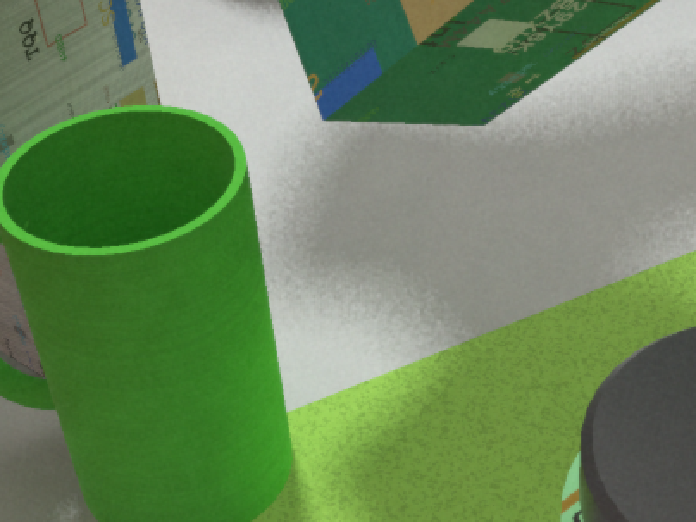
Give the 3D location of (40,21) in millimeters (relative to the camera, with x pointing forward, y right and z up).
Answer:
(429, -93, 72)

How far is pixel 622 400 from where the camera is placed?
0.815 ft

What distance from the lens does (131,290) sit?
14.18 inches

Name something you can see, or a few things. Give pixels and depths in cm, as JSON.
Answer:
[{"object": "mug", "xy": [135, 317], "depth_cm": 36.6}]

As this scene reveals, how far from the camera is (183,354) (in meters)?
0.378

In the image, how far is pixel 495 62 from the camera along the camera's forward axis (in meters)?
0.357

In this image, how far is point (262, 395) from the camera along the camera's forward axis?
41.0cm

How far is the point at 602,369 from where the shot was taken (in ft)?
1.537

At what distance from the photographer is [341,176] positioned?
56.7 centimetres

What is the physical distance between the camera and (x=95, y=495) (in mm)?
423
